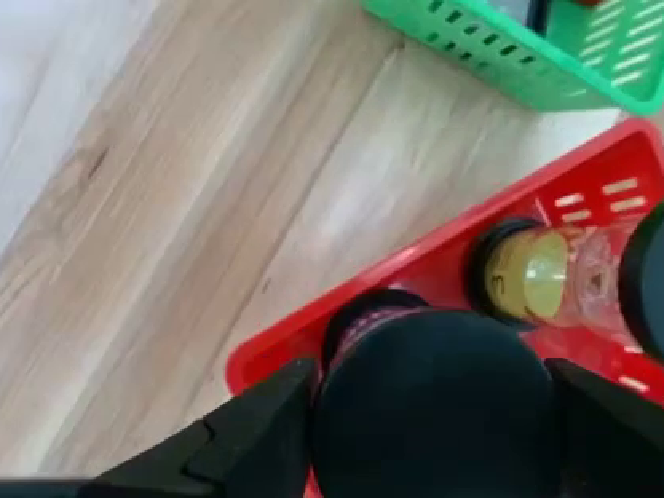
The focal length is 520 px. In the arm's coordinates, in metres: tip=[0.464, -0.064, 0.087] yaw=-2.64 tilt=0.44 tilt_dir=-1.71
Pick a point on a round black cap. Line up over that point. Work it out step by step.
Round black cap: pixel (430, 414)
Spot straight below the gripper: (432, 378)
Offset right in the picture ≈ -0.007 m
Offset up in the picture ≈ -0.003 m
Picture right, in the arm's axes = (cos(yaw), sin(yaw)) = (cos(-2.64), sin(-2.64)) = (-0.877, -0.481)
Picture up, in the arm's axes = (-sin(yaw), cos(yaw)) = (0.481, -0.877)
Move = offset right · picture right + offset up · picture up = -0.007 · (-0.877, -0.481) + (-0.003) · (0.481, -0.877) = (0.005, 0.006) m
New position = tip + move = (0.464, -0.064) + (0.005, 0.006) = (0.469, -0.058) m
Length of the move = √(0.005² + 0.006²) = 0.008 m
Lined up to begin with (within 0.02 m)? 0.008 < 0.02, so yes
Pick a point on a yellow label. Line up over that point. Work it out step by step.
Yellow label: pixel (541, 272)
Spot straight below the gripper: (432, 378)
Offset right in the picture ≈ 0.053 m
Offset up in the picture ≈ 0.024 m
Picture right, in the arm's axes = (cos(yaw), sin(yaw)) = (cos(-2.64), sin(-2.64)) = (-0.877, -0.481)
Picture up, in the arm's axes = (-sin(yaw), cos(yaw)) = (0.481, -0.877)
Move = offset right · picture right + offset up · picture up = 0.053 · (-0.877, -0.481) + 0.024 · (0.481, -0.877) = (-0.035, -0.047) m
New position = tip + move = (0.464, -0.064) + (-0.035, -0.047) = (0.429, -0.111) m
Length of the move = √((-0.035)² + (-0.047)²) = 0.059 m
Lined up to begin with (within 0.02 m)? 0.059 ≥ 0.02, so no
